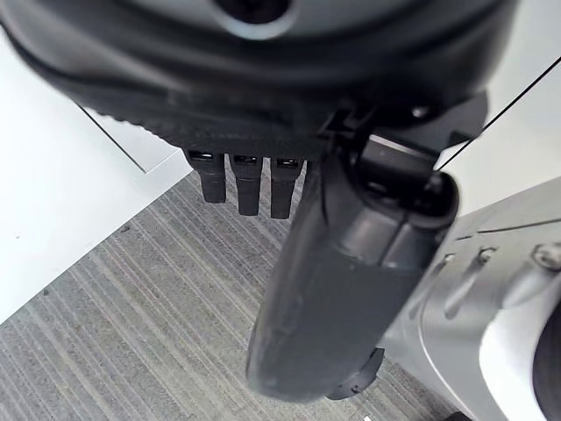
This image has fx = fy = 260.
depth at the point at (x=316, y=344) ... 3 in
farther from camera (the point at (x=507, y=145) vs the point at (x=485, y=357)) ... the point at (x=507, y=145)
nearer the camera, the point at (x=17, y=89) or the point at (x=282, y=301) ... the point at (x=282, y=301)
the point at (x=314, y=283) range from camera ... 3 in
the point at (x=44, y=94) depth value ... 14 in
the point at (x=44, y=94) ↔ the point at (x=485, y=357) distance ... 21 in
line length the point at (x=507, y=145) to the point at (x=282, y=301) ... 20 in
